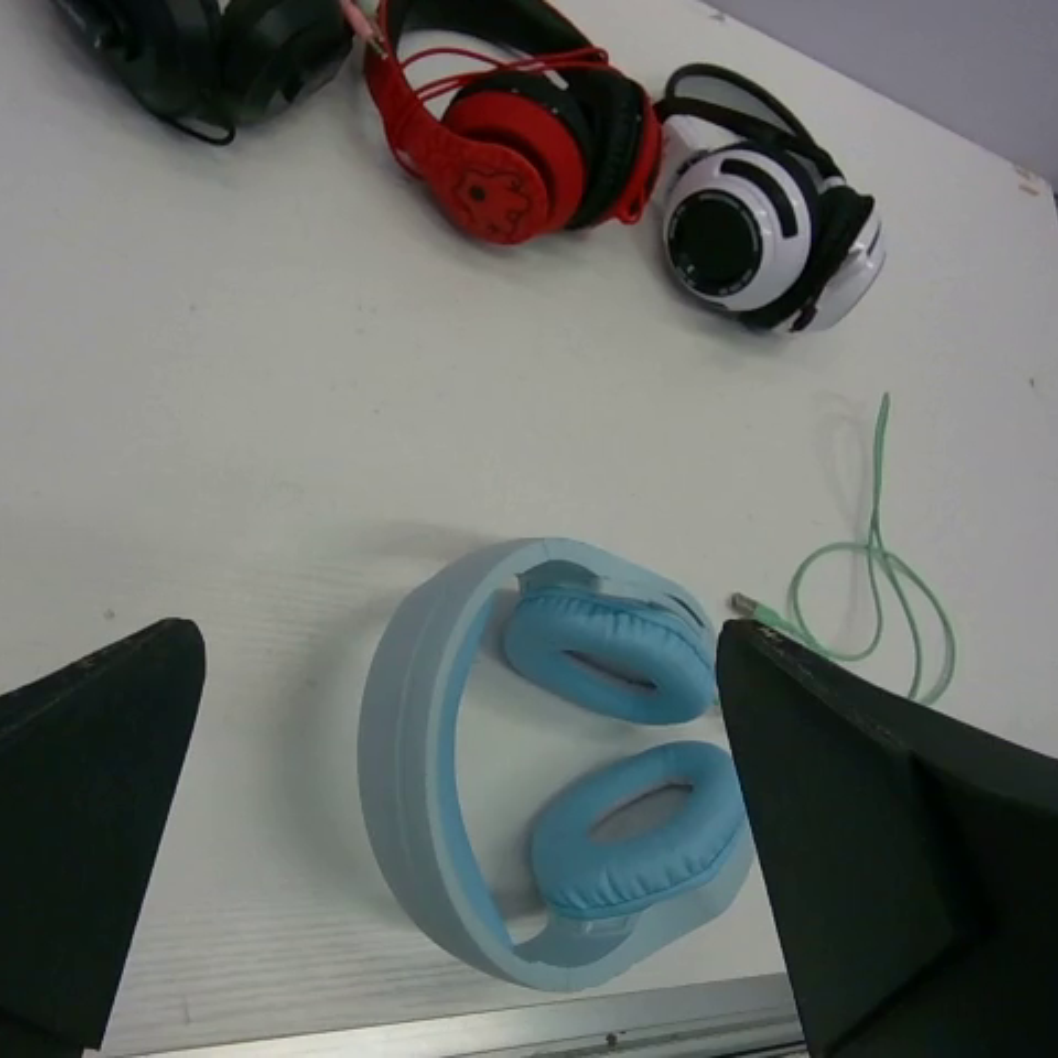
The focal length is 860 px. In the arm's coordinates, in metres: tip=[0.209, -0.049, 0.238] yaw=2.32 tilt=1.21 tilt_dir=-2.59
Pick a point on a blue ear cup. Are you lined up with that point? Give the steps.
Blue ear cup: at (589, 880)
Going straight down, the gripper lands at: (202, 723)
Gap right in the image ≈ 0.152 m
Gap up in the image ≈ -0.065 m
Image right, in the arm's axes = (cos(yaw), sin(yaw)) = (cos(2.32), sin(2.32)) = (-0.681, 0.732)
Image up, in the arm's axes = (-sin(yaw), cos(yaw)) = (-0.732, -0.681)
Move = gap right * image right + gap up * image up = 0.152 * (-0.681, 0.732) + (-0.065) * (-0.732, -0.681) = (-0.056, 0.156) m
Target = tip + move = (0.209, -0.049) + (-0.056, 0.156) = (0.153, 0.107) m
Length of the move = sqrt((-0.056)^2 + 0.156^2) = 0.166 m
Lined up (within 0.02 m)? 0.166 >= 0.02, so no
